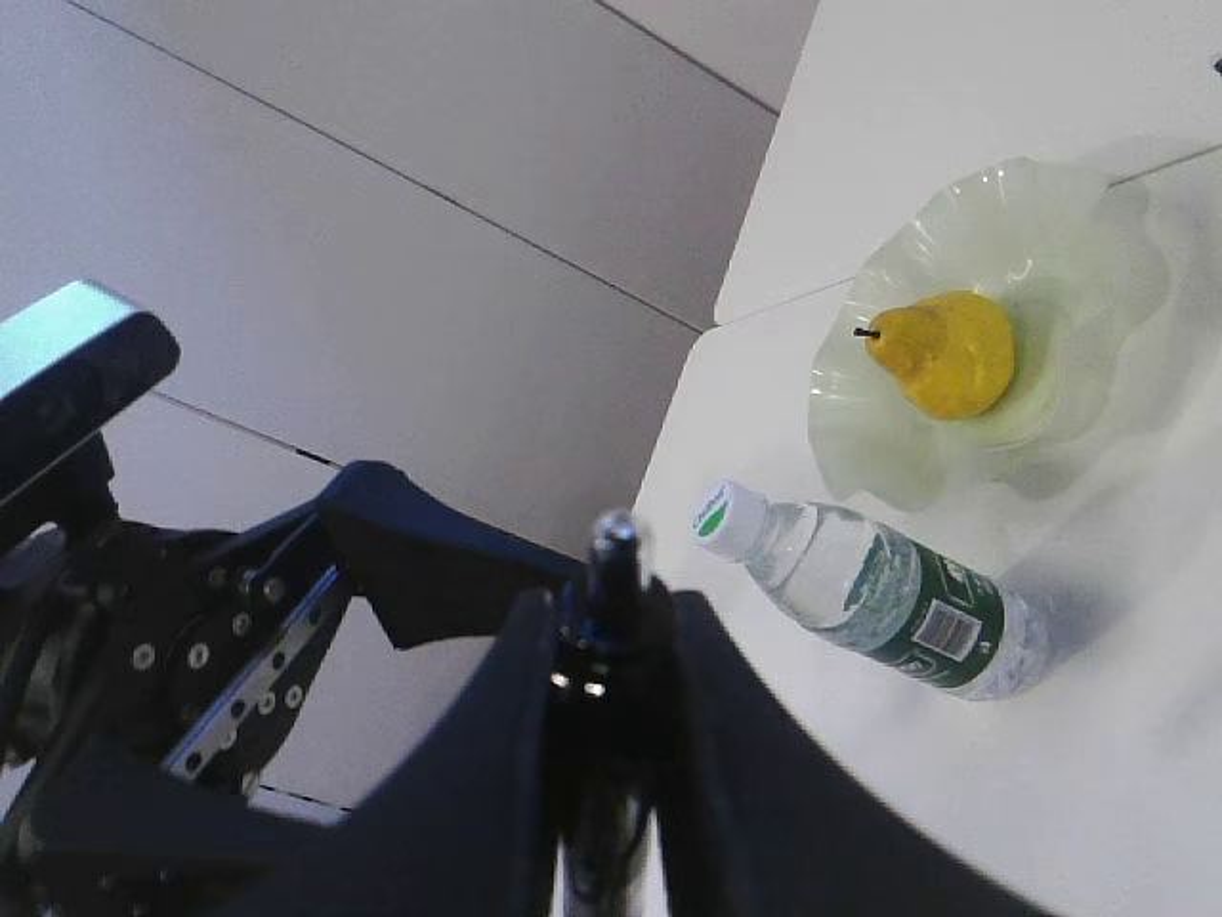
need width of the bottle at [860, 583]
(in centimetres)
6 centimetres
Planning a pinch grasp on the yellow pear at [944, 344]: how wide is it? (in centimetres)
7 centimetres
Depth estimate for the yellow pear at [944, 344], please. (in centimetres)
52 centimetres
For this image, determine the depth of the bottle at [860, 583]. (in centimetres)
41 centimetres
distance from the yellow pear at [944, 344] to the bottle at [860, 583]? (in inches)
7 inches
